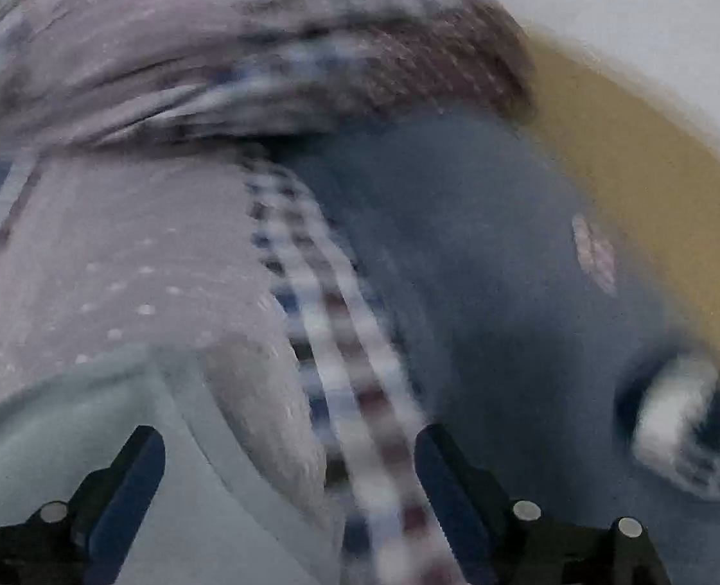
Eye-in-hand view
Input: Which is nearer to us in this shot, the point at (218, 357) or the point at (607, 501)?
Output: point at (607, 501)
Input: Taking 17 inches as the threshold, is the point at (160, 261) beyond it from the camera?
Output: No
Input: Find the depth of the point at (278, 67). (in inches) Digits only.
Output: 14.4
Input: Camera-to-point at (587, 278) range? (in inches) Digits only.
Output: 12.7
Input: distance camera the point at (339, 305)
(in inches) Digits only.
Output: 14.8
